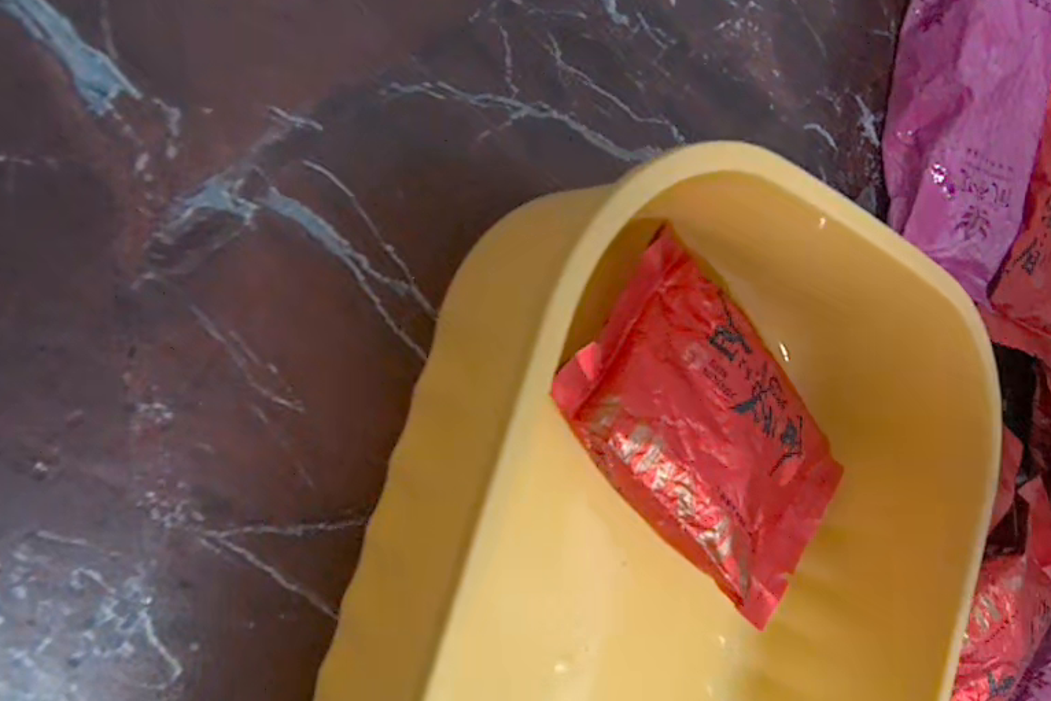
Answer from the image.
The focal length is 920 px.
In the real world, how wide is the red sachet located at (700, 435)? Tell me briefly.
Around 5.4 cm, I'd say.
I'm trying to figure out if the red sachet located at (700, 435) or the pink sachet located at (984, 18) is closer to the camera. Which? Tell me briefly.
The red sachet, by the look of it.
